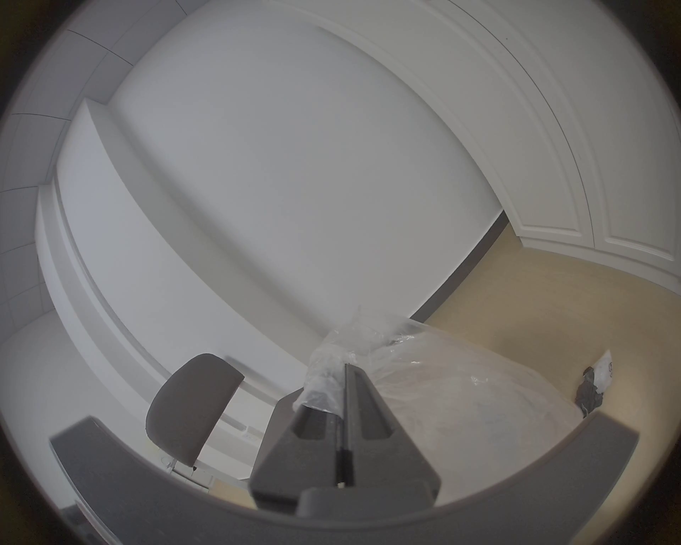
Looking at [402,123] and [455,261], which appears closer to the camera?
[402,123]

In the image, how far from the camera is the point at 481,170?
0.575 metres

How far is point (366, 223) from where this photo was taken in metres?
0.805

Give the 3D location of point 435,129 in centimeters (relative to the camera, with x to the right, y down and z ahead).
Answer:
(47.5, -71.8, 70.7)

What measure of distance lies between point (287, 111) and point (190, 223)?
688mm

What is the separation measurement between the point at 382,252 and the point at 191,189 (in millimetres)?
991

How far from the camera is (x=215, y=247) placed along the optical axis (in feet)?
2.494

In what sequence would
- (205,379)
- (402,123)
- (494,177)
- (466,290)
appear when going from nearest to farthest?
1. (205,379)
2. (494,177)
3. (402,123)
4. (466,290)

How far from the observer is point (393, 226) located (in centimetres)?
81.7

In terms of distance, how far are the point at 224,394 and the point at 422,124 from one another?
1.415 metres

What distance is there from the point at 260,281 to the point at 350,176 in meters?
0.638

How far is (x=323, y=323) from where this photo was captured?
90.9 cm

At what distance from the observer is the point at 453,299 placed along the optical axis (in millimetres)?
887

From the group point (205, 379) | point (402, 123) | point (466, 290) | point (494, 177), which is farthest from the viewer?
point (466, 290)

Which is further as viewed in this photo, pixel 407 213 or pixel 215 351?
pixel 407 213

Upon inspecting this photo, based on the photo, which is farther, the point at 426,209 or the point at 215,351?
the point at 426,209

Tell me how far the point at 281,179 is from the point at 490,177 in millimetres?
889

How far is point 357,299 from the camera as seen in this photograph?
0.890 meters

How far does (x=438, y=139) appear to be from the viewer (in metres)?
0.721

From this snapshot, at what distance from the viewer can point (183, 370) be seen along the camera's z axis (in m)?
0.458

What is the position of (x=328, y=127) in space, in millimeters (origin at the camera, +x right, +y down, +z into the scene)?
(-53, -649, 681)

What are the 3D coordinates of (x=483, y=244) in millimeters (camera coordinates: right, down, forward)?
(810, -161, 867)

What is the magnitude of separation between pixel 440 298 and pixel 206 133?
4.859 ft
